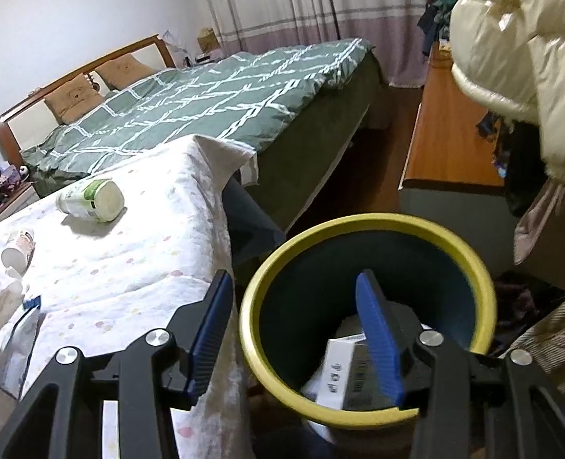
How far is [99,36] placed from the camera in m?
2.13

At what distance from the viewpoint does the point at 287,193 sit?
1.07 metres

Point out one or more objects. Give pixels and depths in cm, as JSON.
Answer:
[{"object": "yellow-rimmed trash bin", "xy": [255, 290], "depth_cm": 30.7}, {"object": "white box", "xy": [340, 370], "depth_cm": 26.5}]

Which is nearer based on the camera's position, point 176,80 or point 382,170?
point 382,170

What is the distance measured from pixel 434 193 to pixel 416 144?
0.582 feet

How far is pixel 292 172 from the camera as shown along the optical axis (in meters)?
1.09

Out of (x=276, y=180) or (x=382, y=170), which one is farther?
(x=382, y=170)

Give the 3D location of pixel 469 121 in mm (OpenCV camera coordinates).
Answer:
(509, -284, 709)

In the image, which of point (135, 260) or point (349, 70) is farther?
point (349, 70)

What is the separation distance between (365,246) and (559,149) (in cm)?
23.7

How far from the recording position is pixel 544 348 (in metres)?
0.27

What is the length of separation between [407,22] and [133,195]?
2.78 m

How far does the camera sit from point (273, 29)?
2.75 meters

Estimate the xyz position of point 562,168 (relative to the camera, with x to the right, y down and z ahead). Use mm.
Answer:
(225, -42, 175)

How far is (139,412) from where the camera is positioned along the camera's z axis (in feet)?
0.17

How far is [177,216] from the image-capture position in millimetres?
351

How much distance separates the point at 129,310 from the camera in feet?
0.85

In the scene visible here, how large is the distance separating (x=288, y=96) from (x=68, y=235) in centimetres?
94.4
